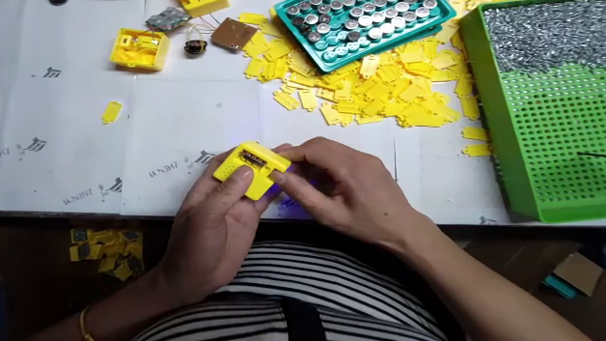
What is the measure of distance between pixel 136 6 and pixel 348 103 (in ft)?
0.818

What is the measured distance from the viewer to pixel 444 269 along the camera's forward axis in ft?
0.850

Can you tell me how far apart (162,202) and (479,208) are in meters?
0.289

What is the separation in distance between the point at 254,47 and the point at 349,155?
16.3 centimetres

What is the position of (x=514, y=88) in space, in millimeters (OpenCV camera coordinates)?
(191, -100, 293)

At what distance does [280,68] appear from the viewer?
27.4 cm

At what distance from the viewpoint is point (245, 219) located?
0.276m

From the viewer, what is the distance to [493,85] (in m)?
0.272

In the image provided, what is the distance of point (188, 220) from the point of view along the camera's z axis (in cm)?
22.3

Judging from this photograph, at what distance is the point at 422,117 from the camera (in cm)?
29.8

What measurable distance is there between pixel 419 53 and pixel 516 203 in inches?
7.53

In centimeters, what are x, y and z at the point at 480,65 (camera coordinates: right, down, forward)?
(15.7, -12.3, 27.7)

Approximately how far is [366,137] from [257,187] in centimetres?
12.4

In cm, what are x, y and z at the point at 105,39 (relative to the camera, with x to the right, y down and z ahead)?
(-20.0, -16.9, 26.0)

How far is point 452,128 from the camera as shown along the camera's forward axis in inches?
12.07

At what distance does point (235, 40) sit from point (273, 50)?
0.127 ft

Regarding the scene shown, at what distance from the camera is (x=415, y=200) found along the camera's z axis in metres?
0.317

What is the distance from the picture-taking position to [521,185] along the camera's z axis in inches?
11.61
